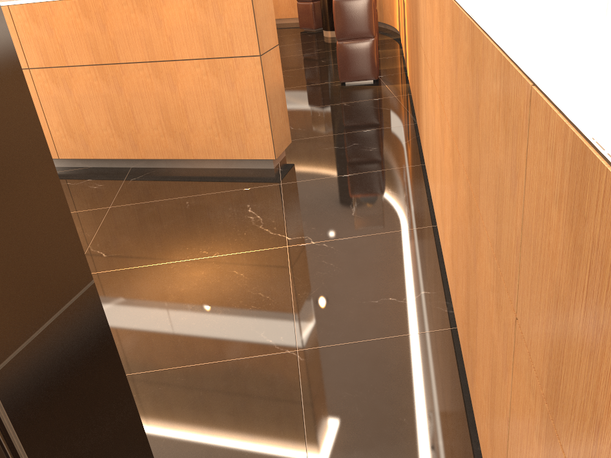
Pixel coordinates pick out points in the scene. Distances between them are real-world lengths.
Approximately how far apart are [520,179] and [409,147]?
148 inches

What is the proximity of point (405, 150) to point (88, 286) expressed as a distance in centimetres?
359

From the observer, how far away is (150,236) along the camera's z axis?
391 centimetres

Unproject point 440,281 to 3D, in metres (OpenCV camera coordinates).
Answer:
(0.72, 0.28, 3.04)

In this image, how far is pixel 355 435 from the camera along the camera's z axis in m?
2.20

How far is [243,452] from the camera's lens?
2191 mm

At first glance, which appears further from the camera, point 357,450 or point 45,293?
point 357,450

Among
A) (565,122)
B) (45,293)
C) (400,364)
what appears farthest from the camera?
(400,364)

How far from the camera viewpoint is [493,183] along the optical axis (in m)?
1.44

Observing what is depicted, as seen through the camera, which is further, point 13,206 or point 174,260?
point 174,260

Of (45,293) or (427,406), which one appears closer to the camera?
(45,293)

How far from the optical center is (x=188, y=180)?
4727 millimetres

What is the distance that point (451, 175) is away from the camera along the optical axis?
2419mm

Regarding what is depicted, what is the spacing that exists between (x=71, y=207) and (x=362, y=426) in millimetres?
3216

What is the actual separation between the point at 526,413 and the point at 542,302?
320 millimetres

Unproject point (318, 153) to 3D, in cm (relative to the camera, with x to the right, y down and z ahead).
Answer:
(11, -65, 494)

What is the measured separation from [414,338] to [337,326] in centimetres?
38

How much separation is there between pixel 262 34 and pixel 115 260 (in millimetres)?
1977

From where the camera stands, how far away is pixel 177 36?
14.4ft

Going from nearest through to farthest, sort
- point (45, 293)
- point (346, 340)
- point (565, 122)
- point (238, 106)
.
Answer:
point (565, 122) → point (45, 293) → point (346, 340) → point (238, 106)

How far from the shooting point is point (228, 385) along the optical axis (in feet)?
8.29

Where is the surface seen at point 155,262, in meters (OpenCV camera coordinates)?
(-0.94, 0.21, 3.58)

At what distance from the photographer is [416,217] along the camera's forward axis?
3.71 m
